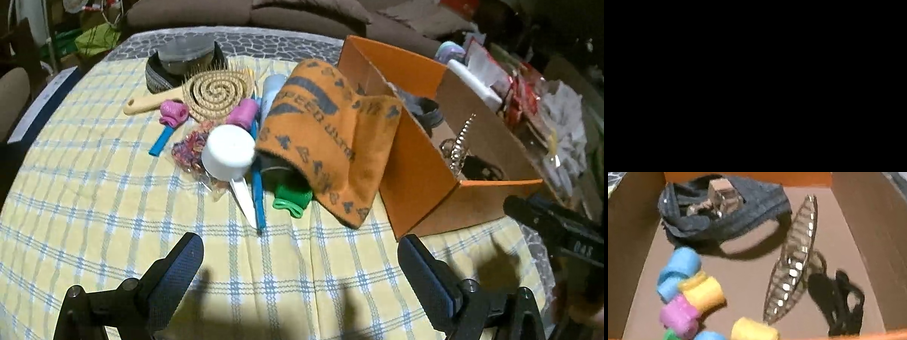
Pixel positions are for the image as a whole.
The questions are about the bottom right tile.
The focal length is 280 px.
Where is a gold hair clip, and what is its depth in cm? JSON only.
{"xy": [791, 264], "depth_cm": 24.5}
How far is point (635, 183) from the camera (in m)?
0.284
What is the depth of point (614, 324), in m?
0.234
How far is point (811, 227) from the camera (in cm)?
23.3
